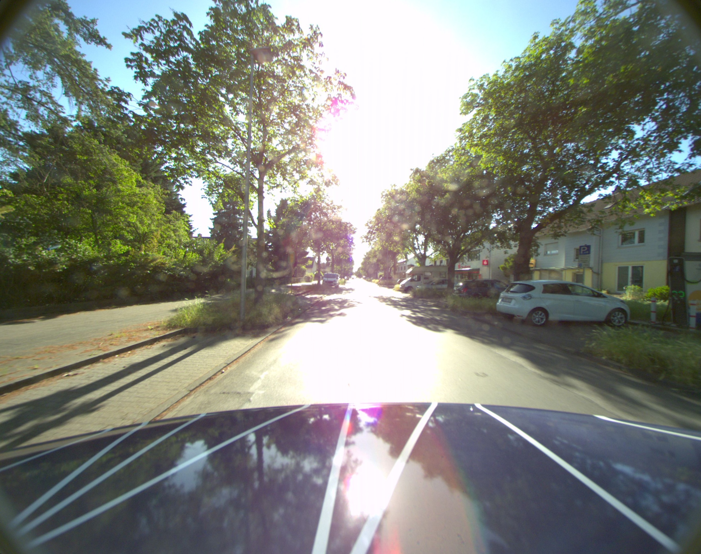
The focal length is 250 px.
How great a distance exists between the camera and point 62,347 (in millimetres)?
4850

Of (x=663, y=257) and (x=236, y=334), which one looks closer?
(x=236, y=334)

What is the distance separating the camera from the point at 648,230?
18569 millimetres

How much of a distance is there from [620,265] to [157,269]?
32546 millimetres

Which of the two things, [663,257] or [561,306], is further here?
[663,257]

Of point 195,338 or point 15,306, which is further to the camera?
point 15,306

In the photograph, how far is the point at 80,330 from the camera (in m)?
6.15

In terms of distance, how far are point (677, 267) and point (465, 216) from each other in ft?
23.2

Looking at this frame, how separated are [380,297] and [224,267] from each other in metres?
11.2

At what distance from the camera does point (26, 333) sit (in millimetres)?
5784

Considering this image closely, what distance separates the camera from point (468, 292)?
1412 centimetres

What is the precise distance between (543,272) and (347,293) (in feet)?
76.1

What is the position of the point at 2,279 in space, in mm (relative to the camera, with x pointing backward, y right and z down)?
(-6384, -9071, -13)

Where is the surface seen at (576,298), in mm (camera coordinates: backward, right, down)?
(-8214, 7481, 631)

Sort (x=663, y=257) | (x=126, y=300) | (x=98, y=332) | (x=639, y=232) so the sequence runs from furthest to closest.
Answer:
(x=639, y=232) > (x=663, y=257) > (x=126, y=300) > (x=98, y=332)

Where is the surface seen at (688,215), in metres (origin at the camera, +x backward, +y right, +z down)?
(-16.44, 22.45, -4.29)

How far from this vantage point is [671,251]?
1722 centimetres

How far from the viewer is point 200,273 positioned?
1394cm

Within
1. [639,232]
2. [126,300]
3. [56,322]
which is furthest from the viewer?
[639,232]

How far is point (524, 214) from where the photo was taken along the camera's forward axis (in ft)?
38.0

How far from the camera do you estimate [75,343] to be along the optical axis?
5.15 meters

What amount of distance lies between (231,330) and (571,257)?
99.9 ft

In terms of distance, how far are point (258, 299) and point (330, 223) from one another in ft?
65.5
